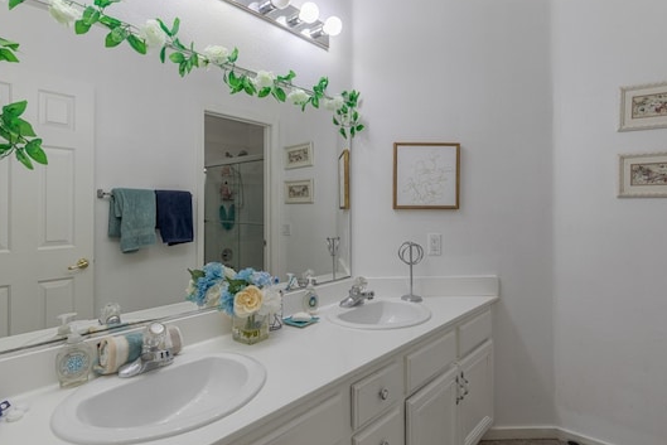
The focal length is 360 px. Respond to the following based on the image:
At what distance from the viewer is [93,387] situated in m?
0.93

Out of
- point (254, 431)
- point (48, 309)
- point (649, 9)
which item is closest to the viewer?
point (254, 431)

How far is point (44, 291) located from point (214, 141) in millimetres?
698

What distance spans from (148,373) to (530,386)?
194cm

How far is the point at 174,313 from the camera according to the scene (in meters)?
1.22

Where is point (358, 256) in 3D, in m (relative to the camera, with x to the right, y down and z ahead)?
(0.14, 0.18, 1.98)

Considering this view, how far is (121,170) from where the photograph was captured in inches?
44.1

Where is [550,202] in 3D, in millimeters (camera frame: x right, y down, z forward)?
(1182, -112, 1993)

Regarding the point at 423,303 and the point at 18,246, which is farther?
the point at 423,303

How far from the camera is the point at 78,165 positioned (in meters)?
1.03

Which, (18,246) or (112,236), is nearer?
(18,246)

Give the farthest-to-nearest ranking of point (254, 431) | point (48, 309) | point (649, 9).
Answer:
point (649, 9) > point (48, 309) > point (254, 431)

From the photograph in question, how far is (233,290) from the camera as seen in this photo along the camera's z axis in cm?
121

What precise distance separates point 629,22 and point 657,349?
1590mm

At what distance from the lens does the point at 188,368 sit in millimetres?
1059

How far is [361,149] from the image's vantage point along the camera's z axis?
197 cm

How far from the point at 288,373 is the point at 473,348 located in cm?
110

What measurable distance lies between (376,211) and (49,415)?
60.0 inches

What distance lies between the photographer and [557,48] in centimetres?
196

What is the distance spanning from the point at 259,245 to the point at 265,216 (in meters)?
0.13

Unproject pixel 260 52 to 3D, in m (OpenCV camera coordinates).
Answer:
(-0.32, -0.74, 1.55)

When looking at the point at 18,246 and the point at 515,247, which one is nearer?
the point at 18,246

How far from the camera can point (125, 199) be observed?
1128mm
